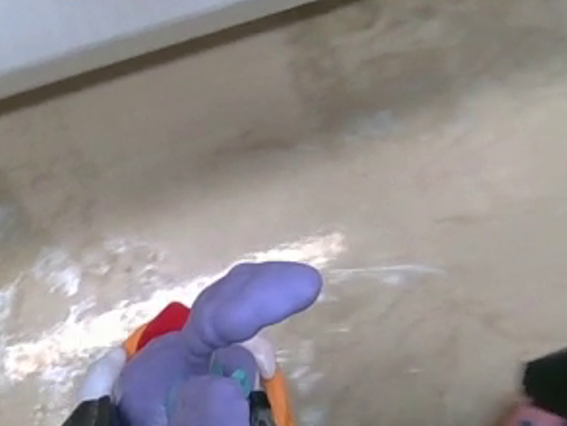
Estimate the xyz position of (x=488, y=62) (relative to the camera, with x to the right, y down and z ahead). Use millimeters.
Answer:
(92, -67, 360)

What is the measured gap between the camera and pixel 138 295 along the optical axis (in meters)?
0.28

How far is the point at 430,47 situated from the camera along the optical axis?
354 mm

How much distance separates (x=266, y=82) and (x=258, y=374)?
0.20 m

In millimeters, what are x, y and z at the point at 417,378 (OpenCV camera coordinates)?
(53, 67, 303)

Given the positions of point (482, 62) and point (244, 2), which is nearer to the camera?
point (244, 2)

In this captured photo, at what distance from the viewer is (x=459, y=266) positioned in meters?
0.32

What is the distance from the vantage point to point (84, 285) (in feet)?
0.92

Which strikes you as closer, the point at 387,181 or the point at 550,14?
the point at 387,181

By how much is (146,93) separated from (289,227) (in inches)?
3.15

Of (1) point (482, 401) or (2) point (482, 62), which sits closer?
(1) point (482, 401)

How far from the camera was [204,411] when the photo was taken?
0.379ft

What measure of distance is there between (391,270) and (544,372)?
116 millimetres

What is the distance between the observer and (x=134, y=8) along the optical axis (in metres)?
0.25

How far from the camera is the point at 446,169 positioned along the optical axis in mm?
336

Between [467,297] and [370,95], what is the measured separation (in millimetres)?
96

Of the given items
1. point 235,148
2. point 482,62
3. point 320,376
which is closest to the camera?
point 320,376

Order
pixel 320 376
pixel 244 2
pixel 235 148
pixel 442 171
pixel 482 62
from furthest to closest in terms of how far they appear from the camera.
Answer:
pixel 482 62, pixel 442 171, pixel 235 148, pixel 320 376, pixel 244 2

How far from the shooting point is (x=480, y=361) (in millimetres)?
312

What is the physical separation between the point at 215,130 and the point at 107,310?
0.286ft

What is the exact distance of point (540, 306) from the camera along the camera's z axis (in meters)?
0.33

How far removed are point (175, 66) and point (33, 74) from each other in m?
0.09

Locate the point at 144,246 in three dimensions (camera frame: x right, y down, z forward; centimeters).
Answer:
(-5.4, 1.3, 29.1)
